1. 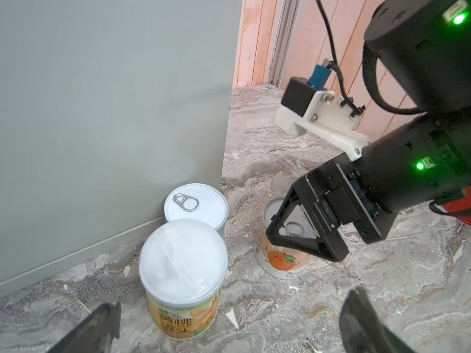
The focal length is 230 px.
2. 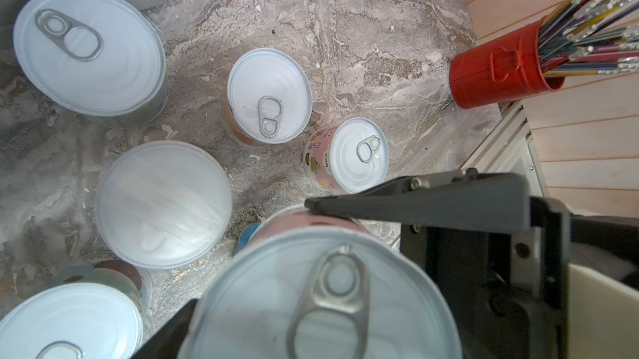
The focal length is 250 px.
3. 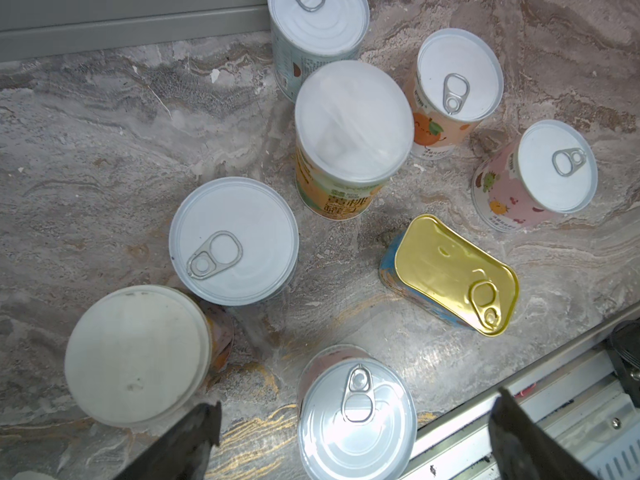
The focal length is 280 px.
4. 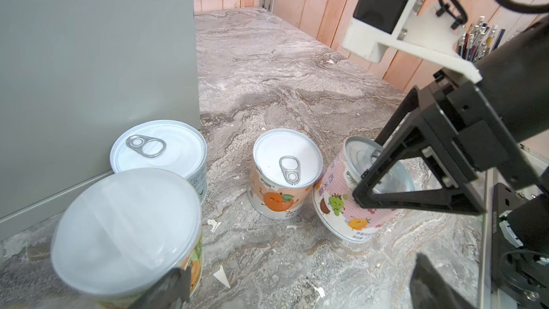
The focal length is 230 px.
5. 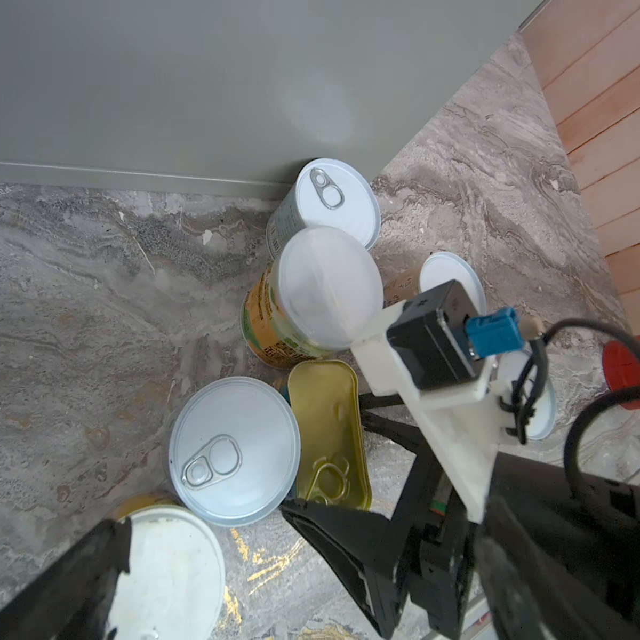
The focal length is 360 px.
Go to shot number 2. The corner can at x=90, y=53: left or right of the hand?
The answer is left.
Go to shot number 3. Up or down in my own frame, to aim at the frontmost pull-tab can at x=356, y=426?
Down, in its own frame.
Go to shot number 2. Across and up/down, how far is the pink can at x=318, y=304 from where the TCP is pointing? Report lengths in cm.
You'd go 0.3 cm right and 2.9 cm up.
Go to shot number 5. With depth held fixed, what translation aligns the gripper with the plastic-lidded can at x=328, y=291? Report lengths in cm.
2.1 cm right and 0.8 cm up, then it's aligned.
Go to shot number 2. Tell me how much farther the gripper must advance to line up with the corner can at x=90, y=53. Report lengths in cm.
11.1 cm along the approach axis.
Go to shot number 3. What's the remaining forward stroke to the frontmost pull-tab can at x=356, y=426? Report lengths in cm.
Around 4.4 cm forward.
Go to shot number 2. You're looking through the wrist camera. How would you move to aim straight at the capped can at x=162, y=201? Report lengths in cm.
Translate 8.8 cm left and 0.3 cm up.
